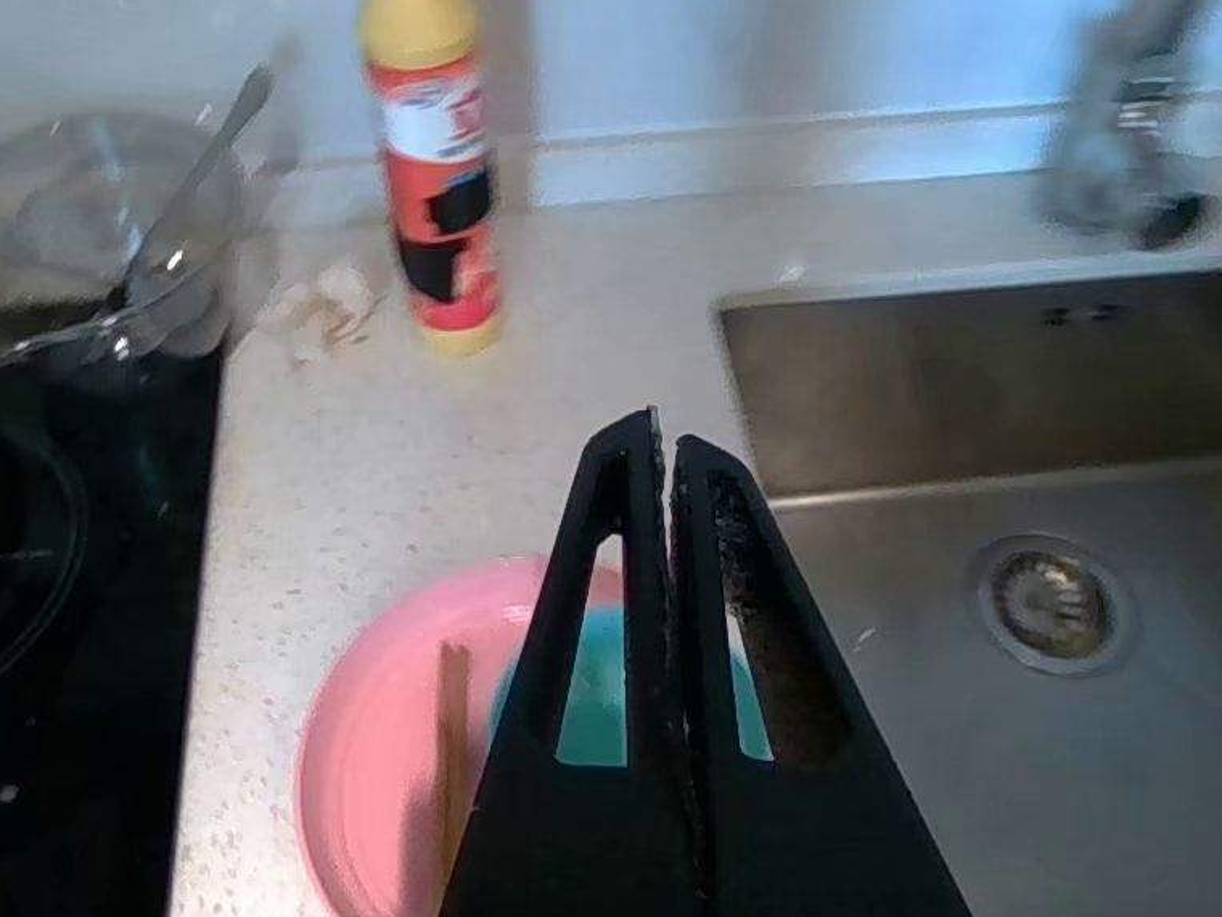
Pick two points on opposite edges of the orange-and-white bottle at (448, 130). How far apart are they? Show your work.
Real size ≈ 5.0 cm
Endpoints: (382, 138), (485, 126)
Size in pixels = √((485 − 382)² + (138 − 126)²) = 104 px
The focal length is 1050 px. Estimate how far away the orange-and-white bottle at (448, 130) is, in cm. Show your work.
Depth = focal length × real size ÷ size in pixels = 1050 × 5.0 ÷ 104 = 50.5 cm
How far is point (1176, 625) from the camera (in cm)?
75.4
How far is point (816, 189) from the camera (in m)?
0.728
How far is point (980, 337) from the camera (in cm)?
70.1
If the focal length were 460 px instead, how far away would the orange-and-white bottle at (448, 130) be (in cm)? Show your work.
Depth = focal length × real size ÷ size in pixels = 460 × 5.0 ÷ 104 = 22.1 cm
